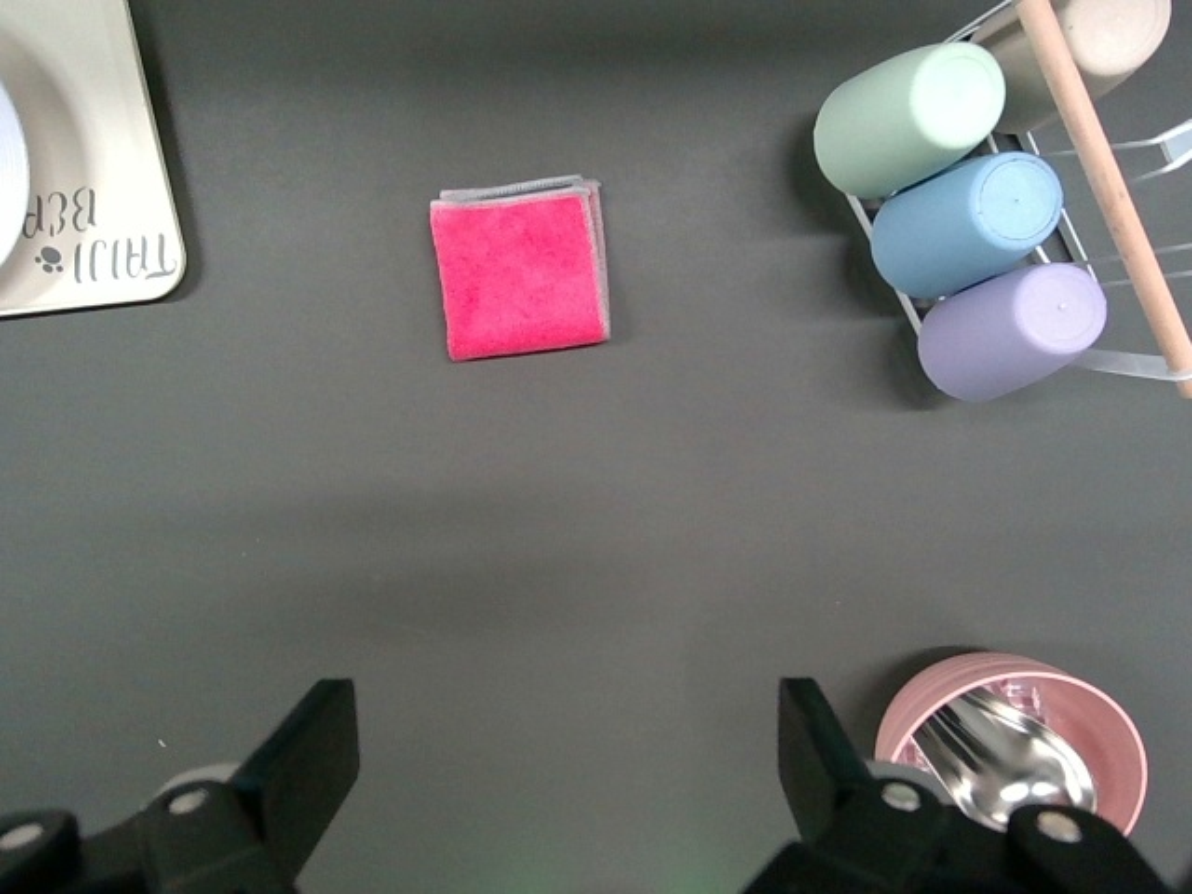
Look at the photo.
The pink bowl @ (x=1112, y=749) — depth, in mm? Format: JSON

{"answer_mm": 542}

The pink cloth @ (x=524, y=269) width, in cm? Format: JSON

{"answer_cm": 12.3}

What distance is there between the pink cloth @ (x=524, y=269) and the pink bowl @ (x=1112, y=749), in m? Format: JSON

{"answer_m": 0.572}

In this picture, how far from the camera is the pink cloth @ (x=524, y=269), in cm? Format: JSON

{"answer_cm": 52.7}

